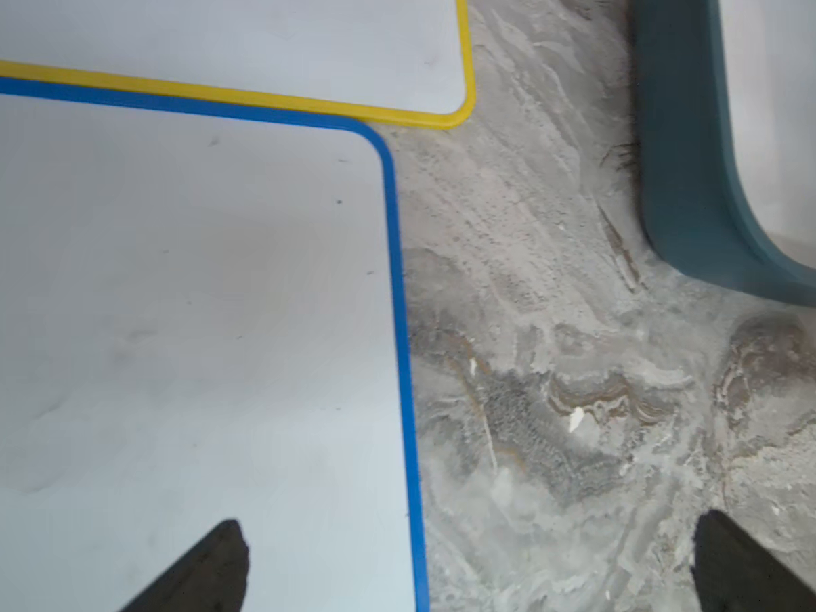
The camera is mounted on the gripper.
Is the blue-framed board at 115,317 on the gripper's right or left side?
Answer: left
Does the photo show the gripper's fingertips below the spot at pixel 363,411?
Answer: yes
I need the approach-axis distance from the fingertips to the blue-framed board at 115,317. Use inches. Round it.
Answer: 3 in
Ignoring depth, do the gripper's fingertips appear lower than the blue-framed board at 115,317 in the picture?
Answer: yes
